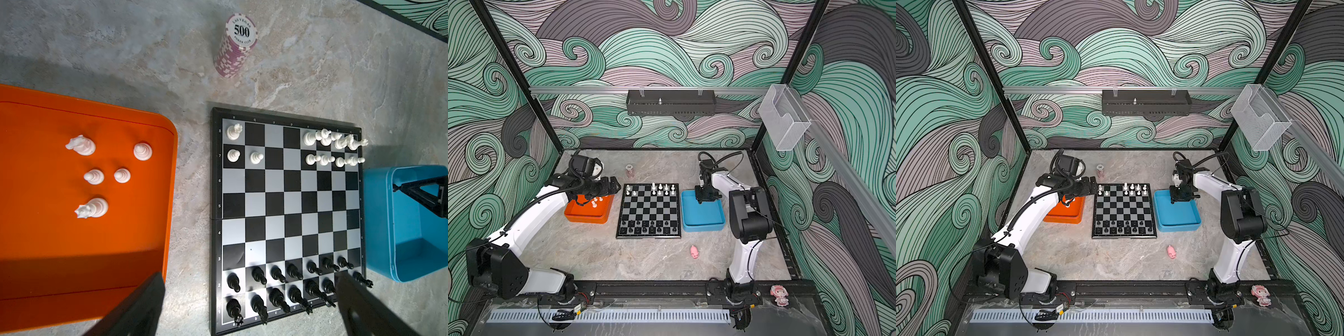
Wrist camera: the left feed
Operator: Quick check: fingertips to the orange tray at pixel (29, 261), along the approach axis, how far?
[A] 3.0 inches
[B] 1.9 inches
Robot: A
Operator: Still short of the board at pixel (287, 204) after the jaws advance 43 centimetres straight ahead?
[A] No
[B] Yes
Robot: A
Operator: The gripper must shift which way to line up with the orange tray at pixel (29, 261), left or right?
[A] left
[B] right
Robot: A
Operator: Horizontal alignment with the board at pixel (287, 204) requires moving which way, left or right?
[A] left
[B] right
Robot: B
